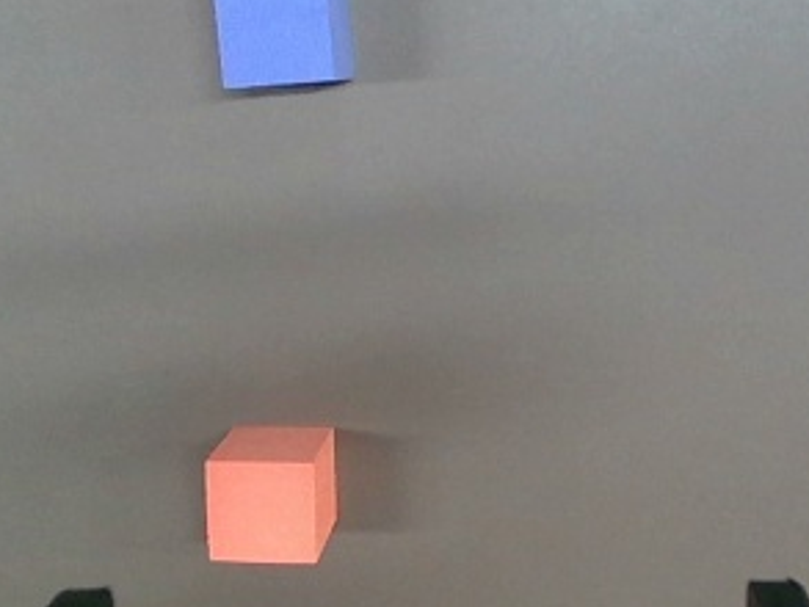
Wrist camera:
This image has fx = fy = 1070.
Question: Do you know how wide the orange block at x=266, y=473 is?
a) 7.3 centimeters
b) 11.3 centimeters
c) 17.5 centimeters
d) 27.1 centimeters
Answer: a

